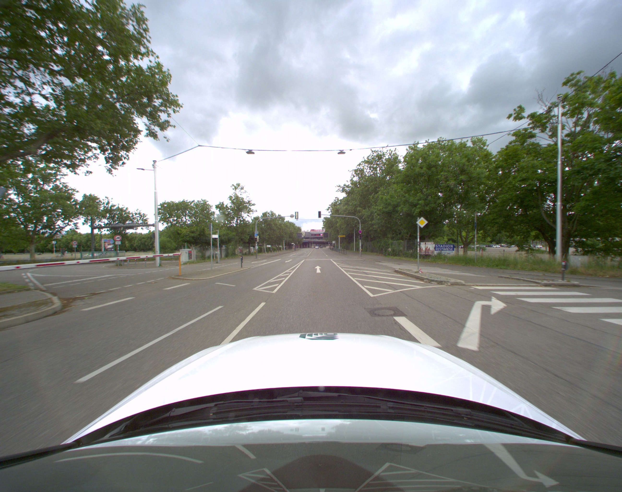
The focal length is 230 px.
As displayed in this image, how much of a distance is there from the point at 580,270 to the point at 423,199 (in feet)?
36.9

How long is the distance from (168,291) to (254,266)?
11121 millimetres

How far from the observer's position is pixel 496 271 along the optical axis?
51.7 ft

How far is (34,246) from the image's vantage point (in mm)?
31146

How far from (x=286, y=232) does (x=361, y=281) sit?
7084 cm

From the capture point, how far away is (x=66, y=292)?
924 cm

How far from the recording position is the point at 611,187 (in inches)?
588

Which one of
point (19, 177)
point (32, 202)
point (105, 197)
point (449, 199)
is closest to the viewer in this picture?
point (19, 177)

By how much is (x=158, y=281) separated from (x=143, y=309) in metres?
6.38

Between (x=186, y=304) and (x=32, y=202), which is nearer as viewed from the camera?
(x=186, y=304)

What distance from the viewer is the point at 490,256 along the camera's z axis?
60.6 ft

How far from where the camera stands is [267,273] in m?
14.3

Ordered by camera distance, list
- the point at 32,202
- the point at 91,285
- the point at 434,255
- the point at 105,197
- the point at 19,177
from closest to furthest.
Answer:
the point at 91,285 → the point at 19,177 → the point at 434,255 → the point at 32,202 → the point at 105,197

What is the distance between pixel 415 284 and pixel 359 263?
11719mm

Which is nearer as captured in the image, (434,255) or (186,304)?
(186,304)

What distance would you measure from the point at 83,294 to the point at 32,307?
10.4 feet

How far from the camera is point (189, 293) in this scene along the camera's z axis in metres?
8.12

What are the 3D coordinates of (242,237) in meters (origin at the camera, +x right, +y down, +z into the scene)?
(-11.47, -1.09, 36.34)

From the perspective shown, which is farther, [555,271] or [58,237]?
[58,237]

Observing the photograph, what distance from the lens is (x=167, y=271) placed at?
17.2 metres

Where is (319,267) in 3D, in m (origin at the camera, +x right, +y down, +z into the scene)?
(0.29, 1.68, 16.97)

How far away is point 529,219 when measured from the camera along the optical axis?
770 inches

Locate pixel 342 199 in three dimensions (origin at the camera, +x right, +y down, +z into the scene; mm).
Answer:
(5716, -9228, 48455)
